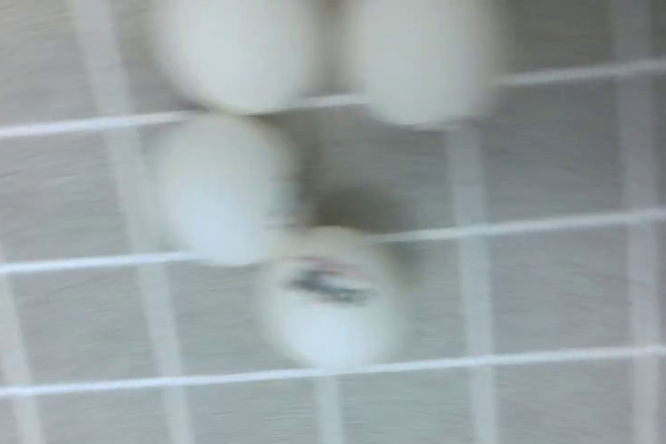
Input: narrower than 1 in, the white ball at (330, 285)?
Output: no
